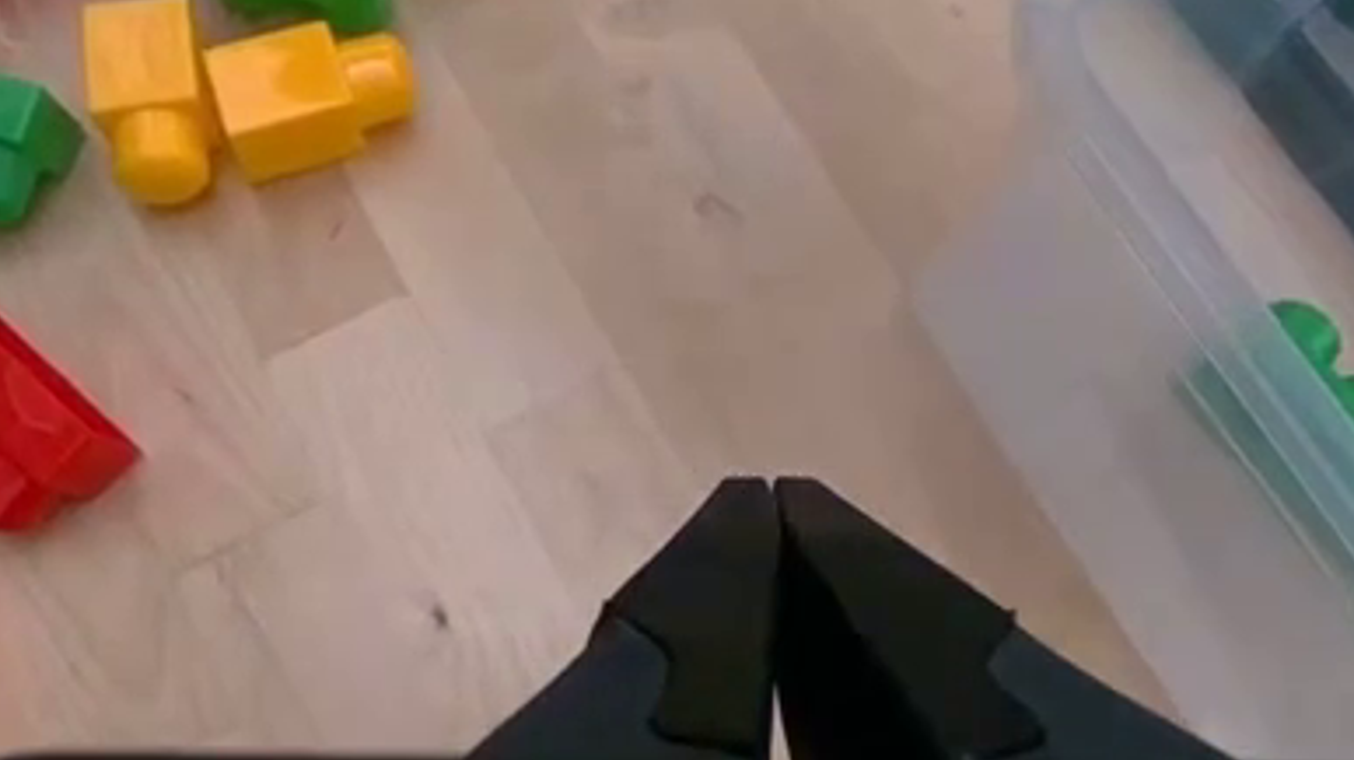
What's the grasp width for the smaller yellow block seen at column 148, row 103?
31 millimeters.

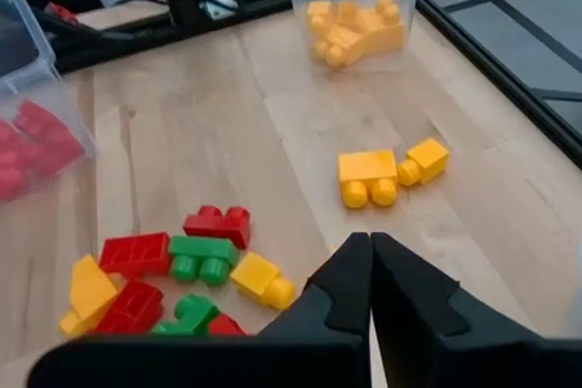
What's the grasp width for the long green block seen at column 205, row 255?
40 millimeters.

